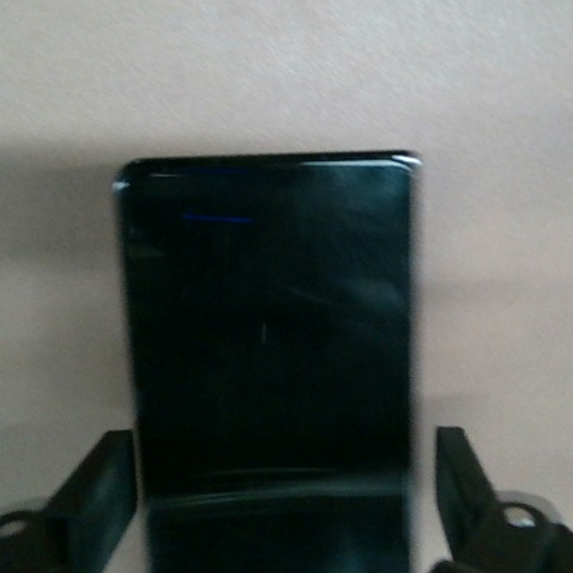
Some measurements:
Where in the image do you see the long slim black phone, and how far from the camera (in m)? Write absent for anything that's not in the picture.
x=266, y=338, 0.140 m

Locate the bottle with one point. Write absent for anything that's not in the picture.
absent

